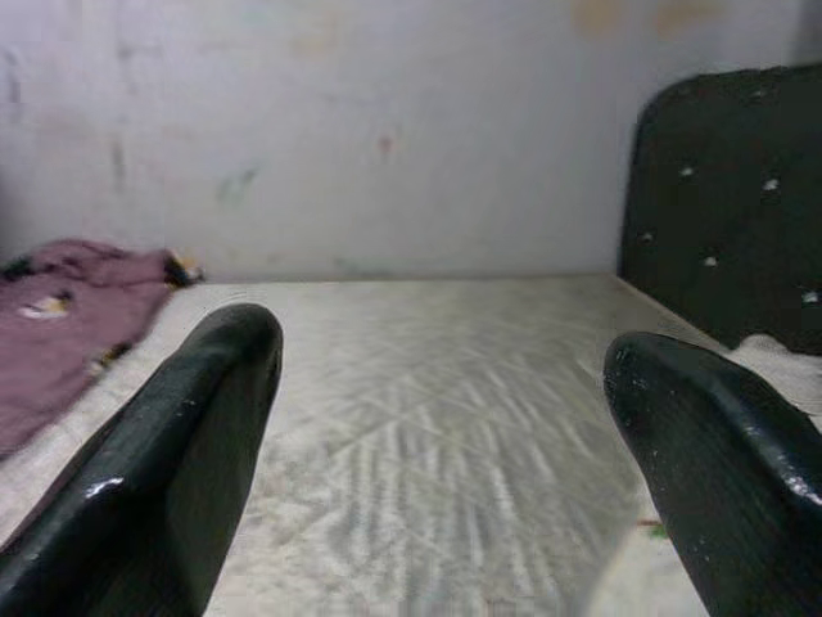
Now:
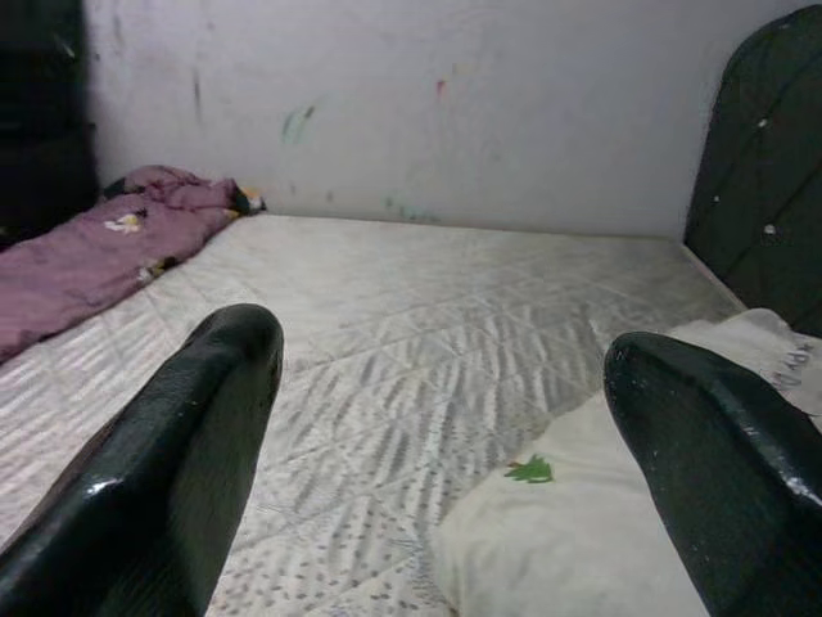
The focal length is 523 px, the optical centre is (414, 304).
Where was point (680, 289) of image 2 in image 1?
[638, 321]
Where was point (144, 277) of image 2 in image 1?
[97, 370]
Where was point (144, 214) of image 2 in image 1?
[67, 296]
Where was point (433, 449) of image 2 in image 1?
[513, 518]
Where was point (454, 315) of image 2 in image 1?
[454, 371]
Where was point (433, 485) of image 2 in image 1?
[534, 556]
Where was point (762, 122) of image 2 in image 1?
[687, 171]
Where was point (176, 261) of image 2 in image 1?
[126, 347]
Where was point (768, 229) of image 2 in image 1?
[709, 261]
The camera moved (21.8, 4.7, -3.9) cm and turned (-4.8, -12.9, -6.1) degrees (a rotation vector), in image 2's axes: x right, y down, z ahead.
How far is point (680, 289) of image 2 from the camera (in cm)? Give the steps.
Same point in image 1: (638, 321)
Lens distortion: small
Corrected for the turn = (638, 321) rotated by (4.8, 12.9, 6.1) degrees = (793, 310)
Disparity in x = 793 - 680 = 113 px
Pixels from centre = 793 - 414 = 379 px
Depth = (focal length * move right - pixels from centre * move ahead) / disparity = (523 * 21.8 - 379 * (-3.9)) / 113 = (11401.4 - (-1478.1)) / 113 = 12879.5 / 113 = 114.0 cm
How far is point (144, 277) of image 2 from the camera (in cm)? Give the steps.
Same point in image 1: (97, 370)
Lens distortion: small
Corrected for the turn = (97, 370) rotated by (4.8, 12.9, 6.1) degrees = (239, 297)
Disparity in x = 239 - 144 = 95 px
Pixels from centre = 239 - 414 = -175 px
Depth = (focal length * move right - pixels from centre * move ahead) / disparity = (523 * 21.8 - (-175) * (-3.9)) / 95 = (11401.4 - 682.5) / 95 = 10718.9 / 95 = 112.8 cm
